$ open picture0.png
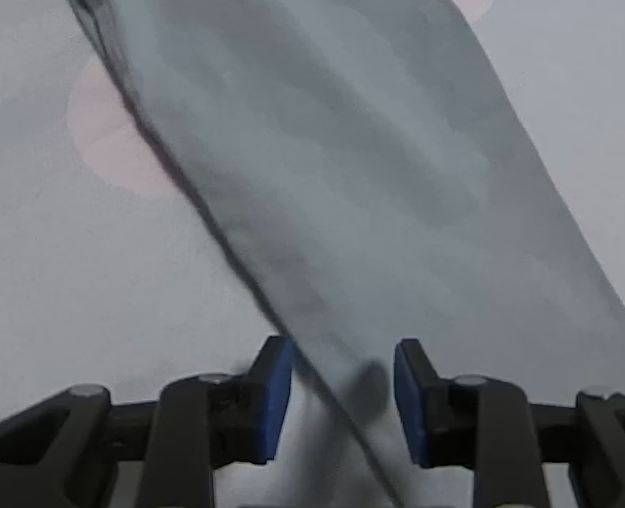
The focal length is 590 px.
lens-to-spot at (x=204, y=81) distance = 20.3 centimetres.
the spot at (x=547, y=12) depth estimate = 26.7 centimetres.
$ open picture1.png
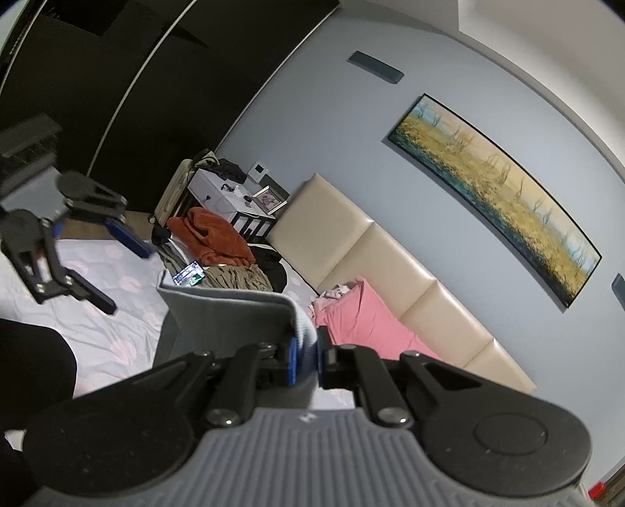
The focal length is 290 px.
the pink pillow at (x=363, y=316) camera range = 139.1 centimetres.
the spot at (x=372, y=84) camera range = 157.4 centimetres.
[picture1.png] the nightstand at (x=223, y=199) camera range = 151.7 centimetres.
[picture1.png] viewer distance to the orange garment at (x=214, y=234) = 93.1 centimetres.
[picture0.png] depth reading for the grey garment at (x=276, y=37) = 21.5 centimetres.
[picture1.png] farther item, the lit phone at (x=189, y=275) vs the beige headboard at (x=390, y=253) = The beige headboard.
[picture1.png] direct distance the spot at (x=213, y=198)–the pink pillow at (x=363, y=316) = 103.0 centimetres.
